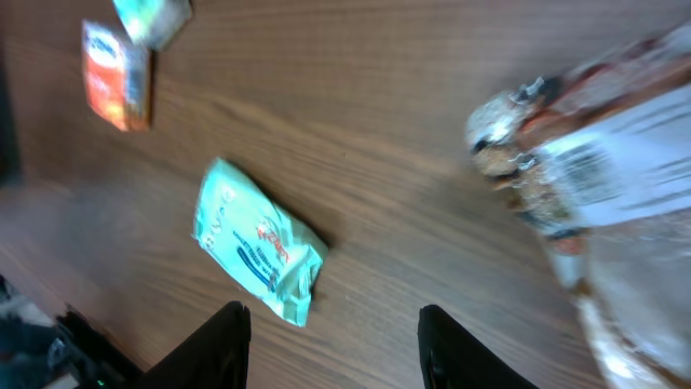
<question>If this image loads line by line from the bottom up, which of the green tissue pack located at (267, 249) or the orange packet located at (116, 59) appears on screen first?</question>
<answer>the green tissue pack</answer>
<question>Would nudging the camera leftward bring the orange packet located at (116, 59) closer to the middle of the view?</question>
<answer>yes</answer>
<question>Would moving the green tissue pack rightward in the camera view bring it horizontally closer to the orange packet located at (116, 59)?</question>
<answer>no</answer>
